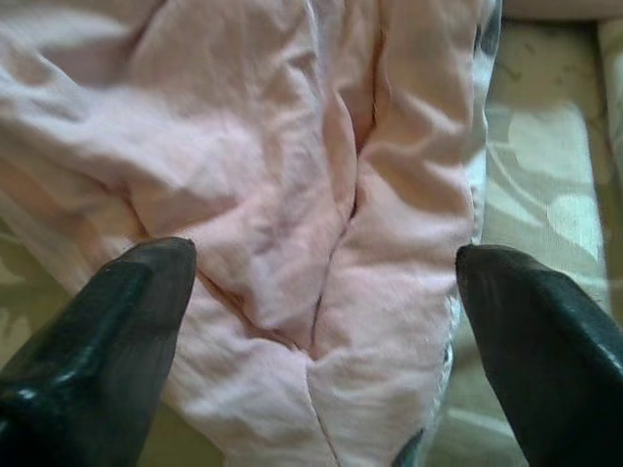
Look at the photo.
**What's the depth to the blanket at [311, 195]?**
14.5 centimeters.

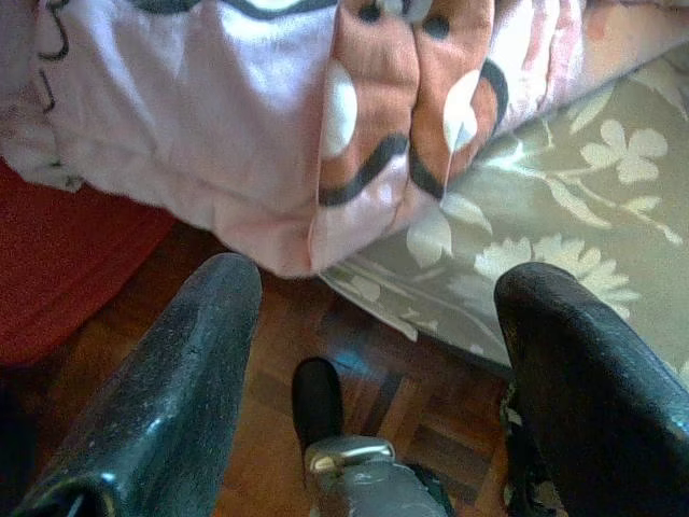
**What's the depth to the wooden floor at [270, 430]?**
64.5 centimeters.

